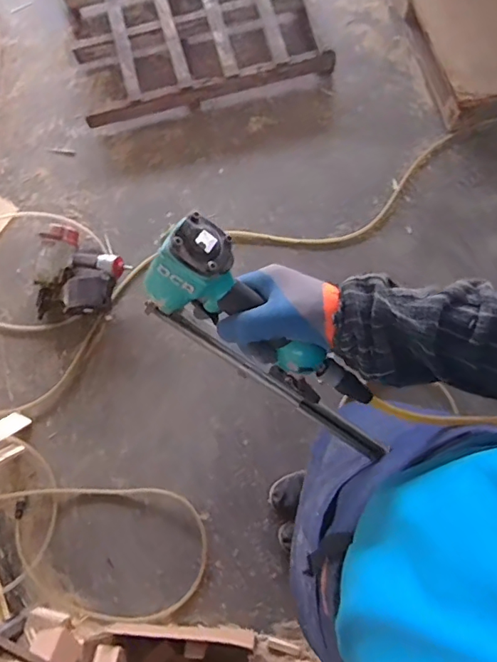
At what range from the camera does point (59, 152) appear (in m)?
1.78

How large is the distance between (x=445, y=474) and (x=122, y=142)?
1730 mm

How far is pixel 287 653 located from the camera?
1.36 metres

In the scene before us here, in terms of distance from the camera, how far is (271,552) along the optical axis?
1434mm

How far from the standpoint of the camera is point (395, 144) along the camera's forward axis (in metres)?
1.79

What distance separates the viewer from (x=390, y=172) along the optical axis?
1747 mm

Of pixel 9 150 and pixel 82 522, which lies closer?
pixel 82 522

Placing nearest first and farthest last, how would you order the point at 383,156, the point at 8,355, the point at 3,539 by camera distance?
the point at 3,539
the point at 8,355
the point at 383,156

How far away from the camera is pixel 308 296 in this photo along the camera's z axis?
46.0 centimetres

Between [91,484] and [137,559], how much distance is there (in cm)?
25.6

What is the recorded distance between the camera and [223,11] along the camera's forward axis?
1.79m

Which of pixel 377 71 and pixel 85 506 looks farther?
pixel 377 71

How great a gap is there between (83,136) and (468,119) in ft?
4.52

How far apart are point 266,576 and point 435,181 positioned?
1.39m

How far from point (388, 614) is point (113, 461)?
1.28 m

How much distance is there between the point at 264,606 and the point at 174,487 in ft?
1.40

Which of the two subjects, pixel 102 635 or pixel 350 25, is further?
pixel 350 25

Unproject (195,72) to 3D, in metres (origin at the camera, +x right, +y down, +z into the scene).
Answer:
(-0.201, -0.979, 1.863)

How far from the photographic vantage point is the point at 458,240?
1.67 meters

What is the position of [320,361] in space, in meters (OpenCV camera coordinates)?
(0.073, 0.031, 0.502)

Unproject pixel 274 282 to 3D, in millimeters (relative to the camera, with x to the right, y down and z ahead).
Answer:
(25, -46, 475)

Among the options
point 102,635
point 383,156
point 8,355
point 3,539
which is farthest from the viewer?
point 383,156

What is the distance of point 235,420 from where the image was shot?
5.198 feet
